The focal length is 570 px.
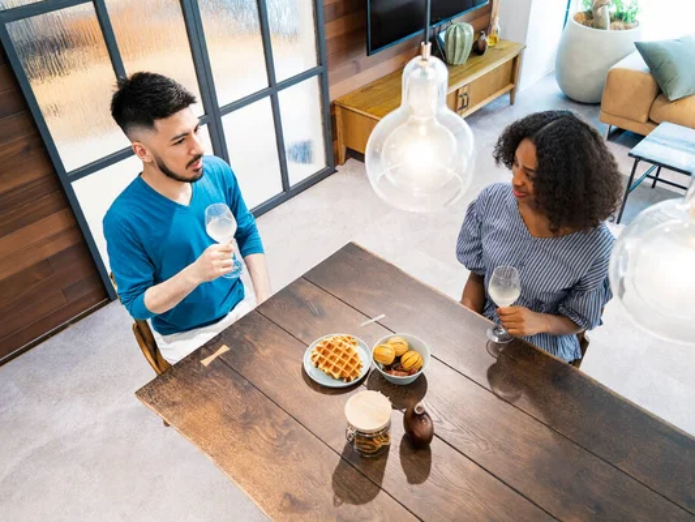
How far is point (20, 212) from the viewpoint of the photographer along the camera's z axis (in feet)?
7.92

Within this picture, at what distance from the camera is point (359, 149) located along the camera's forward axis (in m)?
3.82

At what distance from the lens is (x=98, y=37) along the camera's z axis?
239 cm

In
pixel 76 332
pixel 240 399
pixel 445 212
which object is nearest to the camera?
pixel 240 399

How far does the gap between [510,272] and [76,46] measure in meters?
1.97

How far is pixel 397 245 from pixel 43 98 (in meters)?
1.83

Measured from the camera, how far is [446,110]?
106 centimetres

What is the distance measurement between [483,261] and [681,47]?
2.62m

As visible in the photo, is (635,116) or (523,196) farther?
(635,116)

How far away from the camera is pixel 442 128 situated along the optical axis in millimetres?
1063

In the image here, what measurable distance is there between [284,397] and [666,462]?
0.95m

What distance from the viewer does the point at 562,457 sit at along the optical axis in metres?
1.36

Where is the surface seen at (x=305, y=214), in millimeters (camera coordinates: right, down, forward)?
(-255, -284, 3493)

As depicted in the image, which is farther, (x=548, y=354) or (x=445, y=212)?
(x=445, y=212)

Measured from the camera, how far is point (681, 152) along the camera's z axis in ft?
9.74

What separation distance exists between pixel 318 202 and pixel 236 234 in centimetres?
151

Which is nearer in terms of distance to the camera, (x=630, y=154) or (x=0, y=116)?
(x=0, y=116)

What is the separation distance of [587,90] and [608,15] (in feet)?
1.77

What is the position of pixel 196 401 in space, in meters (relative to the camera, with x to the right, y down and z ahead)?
(-0.41, 0.38, 1.54)

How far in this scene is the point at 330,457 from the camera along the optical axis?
54.7 inches

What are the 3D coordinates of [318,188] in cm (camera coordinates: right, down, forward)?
(-19, -47, 373)

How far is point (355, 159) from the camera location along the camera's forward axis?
4.00m

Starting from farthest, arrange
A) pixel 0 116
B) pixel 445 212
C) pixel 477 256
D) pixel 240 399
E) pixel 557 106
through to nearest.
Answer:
pixel 557 106 > pixel 445 212 > pixel 0 116 > pixel 477 256 > pixel 240 399
